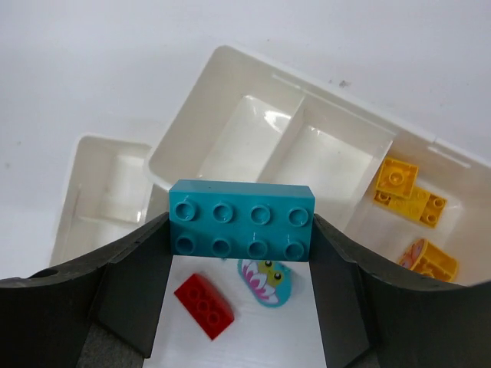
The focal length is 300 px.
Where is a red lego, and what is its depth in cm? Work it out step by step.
Pixel: (198, 295)
Opposite edges: (186, 281), (225, 328)
Size in the image = sqrt((225 - 186)**2 + (328 - 281)**2) = 61 px
Real size ~ 6.2 cm
Depth = focal length * real size / size in the image = 300 * 6.2 / 61 = 30.5 cm
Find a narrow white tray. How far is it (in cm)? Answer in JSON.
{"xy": [255, 122], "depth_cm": 34.4}
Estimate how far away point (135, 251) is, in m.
0.098
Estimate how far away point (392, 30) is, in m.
0.338
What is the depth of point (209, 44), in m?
0.370
